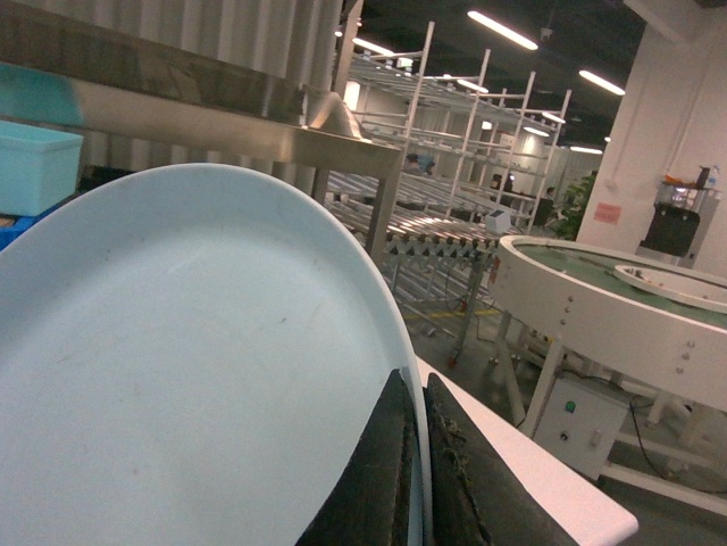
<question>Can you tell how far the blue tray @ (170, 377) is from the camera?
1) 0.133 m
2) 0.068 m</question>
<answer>1)</answer>
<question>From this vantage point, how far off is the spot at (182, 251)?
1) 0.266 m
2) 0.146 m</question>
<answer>2)</answer>
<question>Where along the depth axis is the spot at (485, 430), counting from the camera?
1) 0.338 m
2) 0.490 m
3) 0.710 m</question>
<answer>3)</answer>
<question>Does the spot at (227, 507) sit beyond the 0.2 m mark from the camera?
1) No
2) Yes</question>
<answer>1)</answer>
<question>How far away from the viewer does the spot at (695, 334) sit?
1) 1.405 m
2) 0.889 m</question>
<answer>1)</answer>
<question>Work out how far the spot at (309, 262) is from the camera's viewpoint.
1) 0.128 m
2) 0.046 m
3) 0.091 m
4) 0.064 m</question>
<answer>1)</answer>
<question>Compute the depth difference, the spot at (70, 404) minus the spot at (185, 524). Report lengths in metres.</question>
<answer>0.023 m</answer>
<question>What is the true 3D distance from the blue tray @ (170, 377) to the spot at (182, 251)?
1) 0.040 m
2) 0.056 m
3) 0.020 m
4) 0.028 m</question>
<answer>1)</answer>
